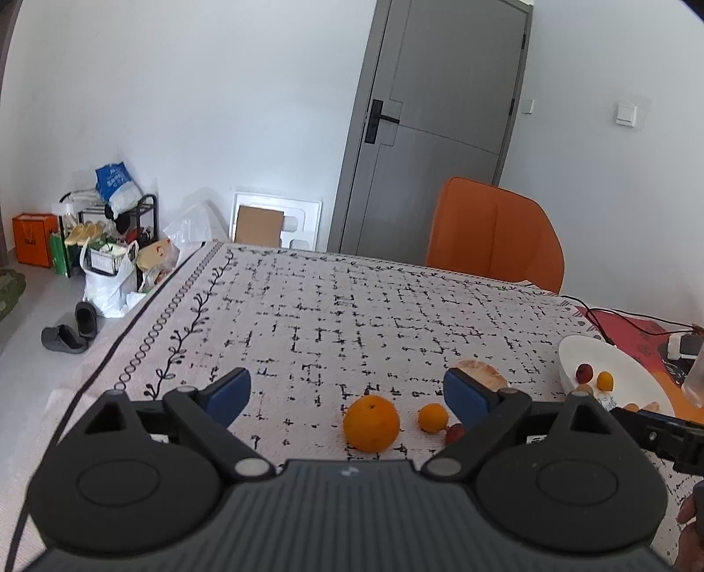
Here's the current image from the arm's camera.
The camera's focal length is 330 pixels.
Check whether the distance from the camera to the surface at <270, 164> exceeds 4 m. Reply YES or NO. NO
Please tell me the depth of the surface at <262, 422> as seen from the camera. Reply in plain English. It's about 0.2 m away.
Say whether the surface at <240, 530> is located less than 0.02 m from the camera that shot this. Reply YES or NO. NO
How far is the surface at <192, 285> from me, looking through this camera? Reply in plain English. Depth: 0.4 m.
